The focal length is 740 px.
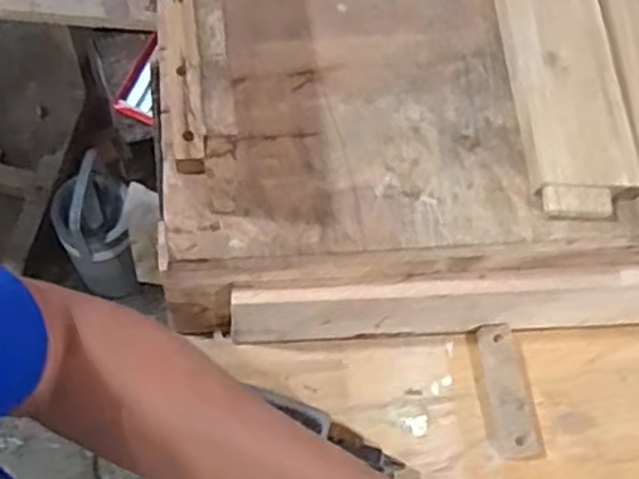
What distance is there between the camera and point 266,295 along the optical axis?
0.569m

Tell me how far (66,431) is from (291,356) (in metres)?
0.271

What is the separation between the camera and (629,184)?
1.826 ft

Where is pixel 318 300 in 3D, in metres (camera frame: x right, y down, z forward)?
(-0.002, 0.048, 0.573)

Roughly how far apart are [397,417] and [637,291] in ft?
0.703

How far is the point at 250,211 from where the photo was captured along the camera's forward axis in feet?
1.782

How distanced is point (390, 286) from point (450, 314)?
0.268ft

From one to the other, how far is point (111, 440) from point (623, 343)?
0.486 metres

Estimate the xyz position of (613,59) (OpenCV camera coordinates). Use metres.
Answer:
(0.210, -0.127, 0.581)

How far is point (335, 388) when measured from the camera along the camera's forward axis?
2.086ft

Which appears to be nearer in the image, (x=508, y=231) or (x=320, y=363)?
(x=508, y=231)

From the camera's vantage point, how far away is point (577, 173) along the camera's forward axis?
0.563 m

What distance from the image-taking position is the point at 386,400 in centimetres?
64.0

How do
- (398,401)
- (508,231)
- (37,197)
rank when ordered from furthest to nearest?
1. (37,197)
2. (398,401)
3. (508,231)

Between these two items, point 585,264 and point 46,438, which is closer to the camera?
point 585,264

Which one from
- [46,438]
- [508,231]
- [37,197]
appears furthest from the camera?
[37,197]

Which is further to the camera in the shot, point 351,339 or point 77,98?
point 77,98

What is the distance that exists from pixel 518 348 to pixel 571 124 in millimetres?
203

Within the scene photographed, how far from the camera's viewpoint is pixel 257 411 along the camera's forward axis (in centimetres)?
36.3

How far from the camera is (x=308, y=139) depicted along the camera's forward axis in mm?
571

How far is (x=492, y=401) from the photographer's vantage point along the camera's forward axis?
24.98 inches

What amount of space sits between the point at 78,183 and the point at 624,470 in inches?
40.65

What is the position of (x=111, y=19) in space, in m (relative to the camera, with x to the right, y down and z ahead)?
(-0.271, -0.282, 0.965)
